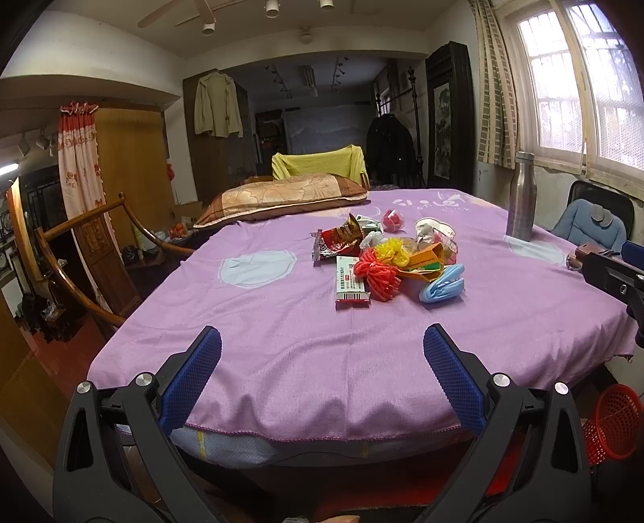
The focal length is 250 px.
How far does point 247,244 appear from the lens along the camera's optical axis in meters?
0.59

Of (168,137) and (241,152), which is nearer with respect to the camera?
(168,137)

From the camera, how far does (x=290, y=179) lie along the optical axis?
3.054 ft

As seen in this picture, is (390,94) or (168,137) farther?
(390,94)

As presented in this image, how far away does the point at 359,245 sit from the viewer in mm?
425

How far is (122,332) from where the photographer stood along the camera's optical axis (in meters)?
0.28

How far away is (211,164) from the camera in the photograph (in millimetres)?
2383

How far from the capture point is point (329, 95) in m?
4.23

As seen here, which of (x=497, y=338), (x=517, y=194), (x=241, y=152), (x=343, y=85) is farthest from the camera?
(x=343, y=85)

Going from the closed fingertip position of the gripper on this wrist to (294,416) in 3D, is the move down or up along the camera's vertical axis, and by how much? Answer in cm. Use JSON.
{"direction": "down", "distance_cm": 9.3}

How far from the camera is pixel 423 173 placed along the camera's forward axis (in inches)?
96.94

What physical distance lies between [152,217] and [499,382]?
265.4cm

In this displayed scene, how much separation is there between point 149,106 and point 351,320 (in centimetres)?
282.2

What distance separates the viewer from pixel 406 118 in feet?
7.87

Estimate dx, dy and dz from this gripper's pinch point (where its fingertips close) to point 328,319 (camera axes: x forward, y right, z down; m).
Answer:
(0.174, 0.007, 0.041)

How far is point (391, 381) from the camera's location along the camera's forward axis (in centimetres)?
19.6

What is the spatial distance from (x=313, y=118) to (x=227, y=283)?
493.5cm

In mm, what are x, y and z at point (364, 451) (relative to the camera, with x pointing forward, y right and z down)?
(162, 36, 165)

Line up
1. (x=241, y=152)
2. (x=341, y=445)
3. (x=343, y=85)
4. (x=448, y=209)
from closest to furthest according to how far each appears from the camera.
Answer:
(x=341, y=445) < (x=448, y=209) < (x=241, y=152) < (x=343, y=85)

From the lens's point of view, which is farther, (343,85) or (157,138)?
(343,85)

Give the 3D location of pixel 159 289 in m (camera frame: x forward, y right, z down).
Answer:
(0.416, -0.326, 0.062)

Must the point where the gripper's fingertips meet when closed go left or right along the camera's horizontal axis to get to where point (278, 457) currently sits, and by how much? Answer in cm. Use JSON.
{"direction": "left", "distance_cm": 3.8}

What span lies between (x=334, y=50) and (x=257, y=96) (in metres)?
2.41

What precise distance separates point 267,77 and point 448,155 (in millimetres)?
2893

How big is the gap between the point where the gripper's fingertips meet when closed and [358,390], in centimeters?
10.4

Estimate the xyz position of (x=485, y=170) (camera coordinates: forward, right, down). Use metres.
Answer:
(1.644, 1.349, -0.730)

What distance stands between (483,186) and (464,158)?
284 millimetres
